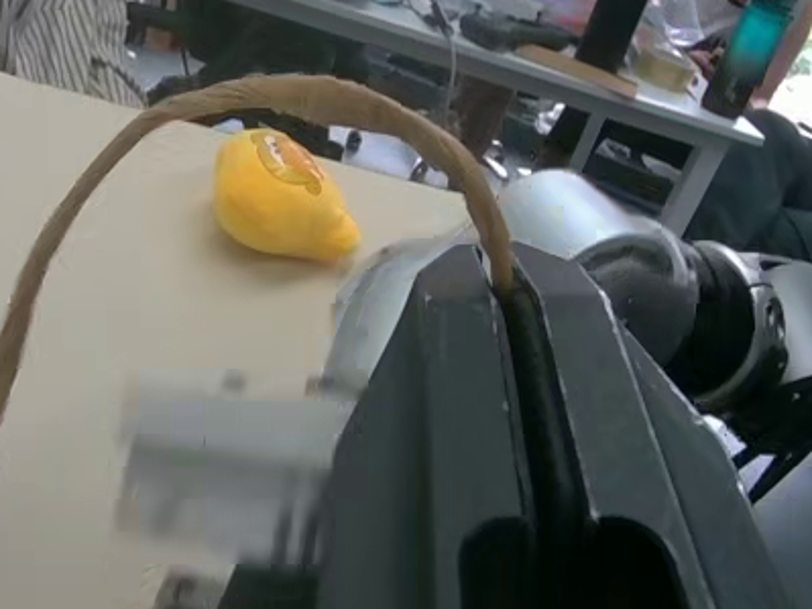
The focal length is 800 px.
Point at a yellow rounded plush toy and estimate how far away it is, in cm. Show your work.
Pixel: (281, 206)
Edge pixels: (221, 146), (335, 260)
Apparent span = √((335 − 221)² + (260 − 146)²) = 161 px
Actual span ≈ 10.2 cm
Distance = focal length × actual span ÷ apparent span = 800 × 10.2 ÷ 161 = 50.7 cm
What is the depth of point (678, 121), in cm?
120.7
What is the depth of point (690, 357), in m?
0.30
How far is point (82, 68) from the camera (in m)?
1.09
